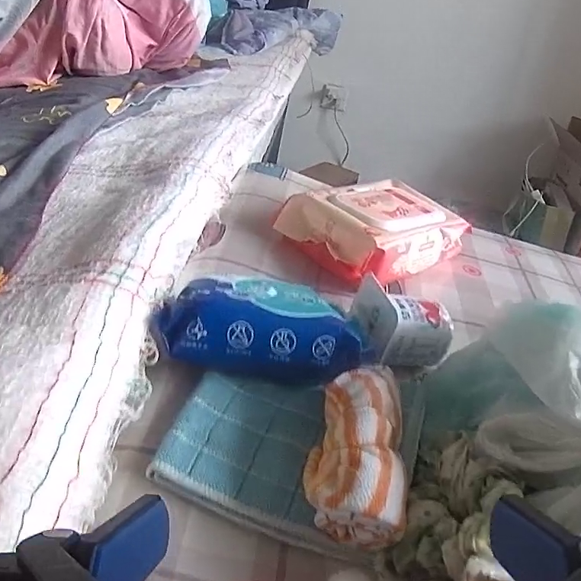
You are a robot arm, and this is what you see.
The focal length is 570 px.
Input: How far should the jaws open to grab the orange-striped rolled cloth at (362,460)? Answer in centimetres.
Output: 5.1 centimetres
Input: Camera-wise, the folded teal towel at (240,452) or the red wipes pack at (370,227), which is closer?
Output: The folded teal towel
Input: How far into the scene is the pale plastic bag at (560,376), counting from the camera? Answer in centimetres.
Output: 29.2 centimetres
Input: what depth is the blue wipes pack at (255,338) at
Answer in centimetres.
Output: 34.3 centimetres
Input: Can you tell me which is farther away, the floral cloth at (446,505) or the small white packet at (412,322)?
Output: The small white packet
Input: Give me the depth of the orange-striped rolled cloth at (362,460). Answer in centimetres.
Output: 28.3 centimetres
